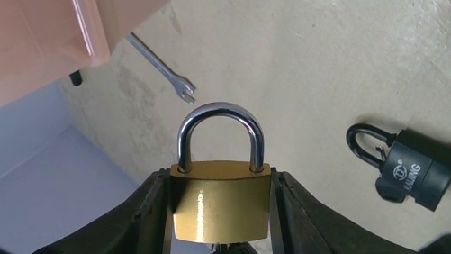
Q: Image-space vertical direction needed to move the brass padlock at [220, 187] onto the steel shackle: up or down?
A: up
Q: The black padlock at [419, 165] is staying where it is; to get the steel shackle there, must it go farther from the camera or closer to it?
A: farther
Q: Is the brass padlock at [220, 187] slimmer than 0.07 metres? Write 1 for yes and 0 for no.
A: 1
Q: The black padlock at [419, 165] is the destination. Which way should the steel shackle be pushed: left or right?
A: right
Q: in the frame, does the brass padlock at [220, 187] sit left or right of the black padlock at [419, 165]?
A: left
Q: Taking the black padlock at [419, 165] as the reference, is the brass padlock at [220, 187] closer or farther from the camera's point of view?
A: closer
